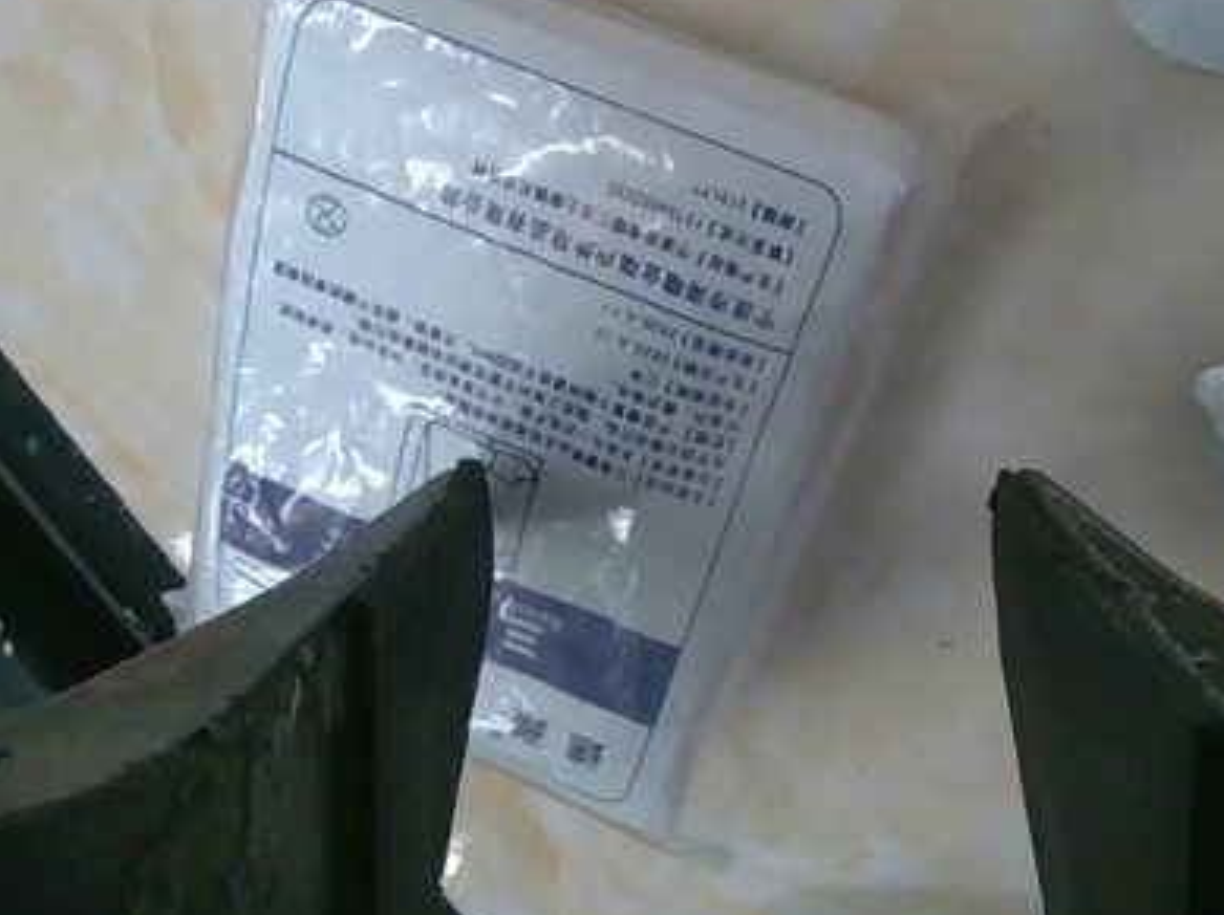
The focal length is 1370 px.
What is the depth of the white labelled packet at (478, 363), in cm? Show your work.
Actual size ≈ 6.9 cm
Edges: (227, 264), (819, 497)
Size in pixels = √((819 - 227)² + (497 - 264)²) = 636 px
Distance = focal length × actual size / size in pixels = 1370 × 6.9 / 636 = 14.9 cm
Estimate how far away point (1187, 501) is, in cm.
15.7
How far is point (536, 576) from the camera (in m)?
0.155
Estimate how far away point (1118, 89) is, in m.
0.138
